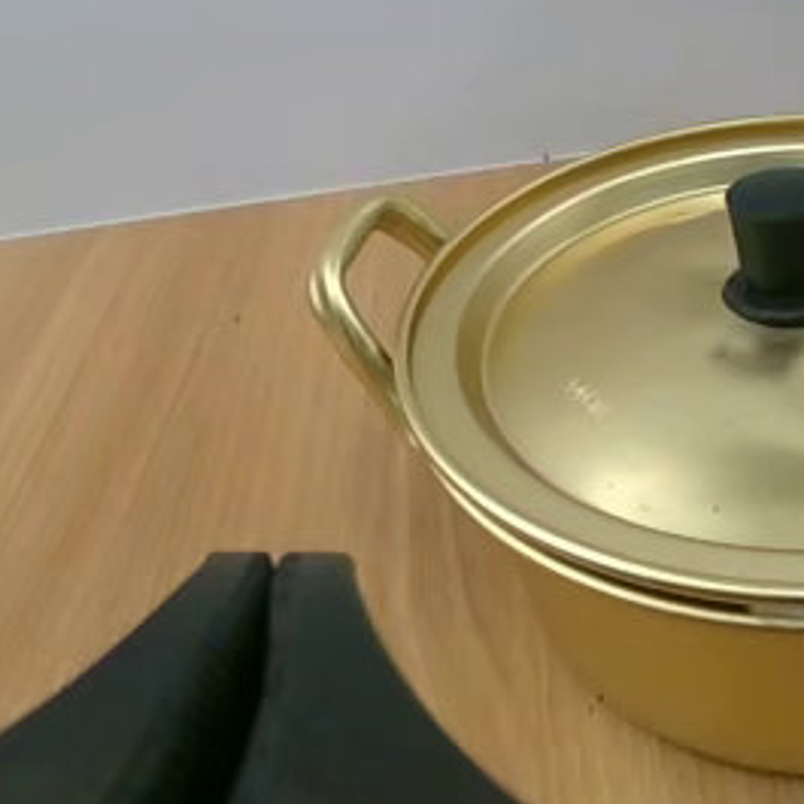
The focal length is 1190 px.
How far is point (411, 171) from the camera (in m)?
0.50
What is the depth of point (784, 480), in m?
0.21
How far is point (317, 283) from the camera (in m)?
0.27
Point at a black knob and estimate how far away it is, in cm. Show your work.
Pixel: (793, 280)
Opposite edges: (790, 168), (790, 326)
Span in the image = 326 - 168 = 158 px
True span ≈ 3.2 cm
Depth = focal length × true span / span in the image = 1190 × 3.2 / 158 = 24.1 cm
